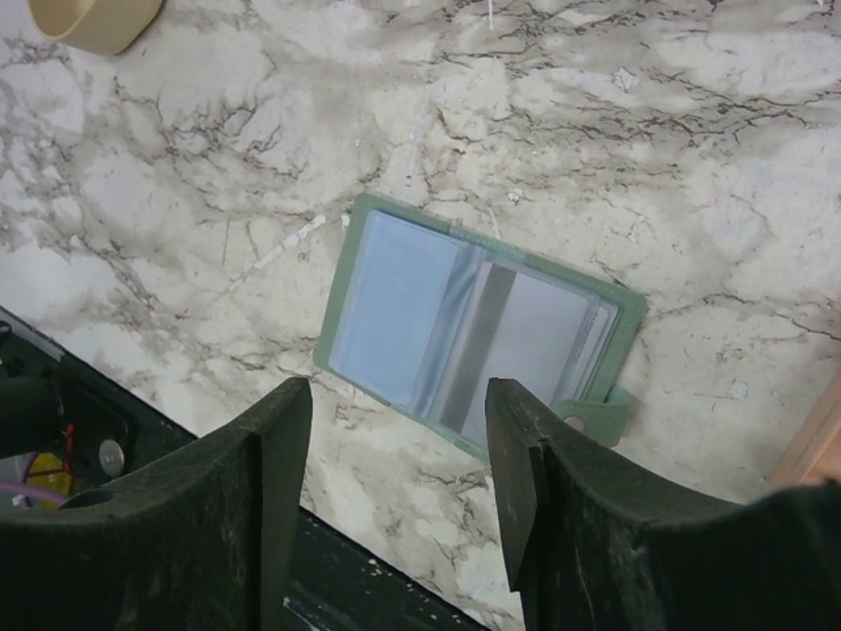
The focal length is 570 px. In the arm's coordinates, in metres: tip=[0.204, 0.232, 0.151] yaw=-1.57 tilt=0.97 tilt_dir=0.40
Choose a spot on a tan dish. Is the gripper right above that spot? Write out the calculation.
Tan dish: at (91, 25)
Going straight down, the gripper lands at: (549, 355)
Offset right in the picture ~ -0.302 m
Offset up in the picture ~ 0.213 m
Picture right, in the arm's axes = (cos(yaw), sin(yaw)) = (cos(-1.57), sin(-1.57)) = (0.001, -1.000)
Picture up, in the arm's axes = (-sin(yaw), cos(yaw)) = (1.000, 0.001)
Move = offset right * picture right + offset up * picture up = -0.302 * (0.001, -1.000) + 0.213 * (1.000, 0.001) = (0.213, 0.302) m
Target = tip + move = (0.204, 0.232) + (0.213, 0.302) = (0.417, 0.534) m
Distance to move = sqrt(0.213**2 + 0.302**2) = 0.370 m
Lined up (within 0.02 m)? 0.370 >= 0.02, so no
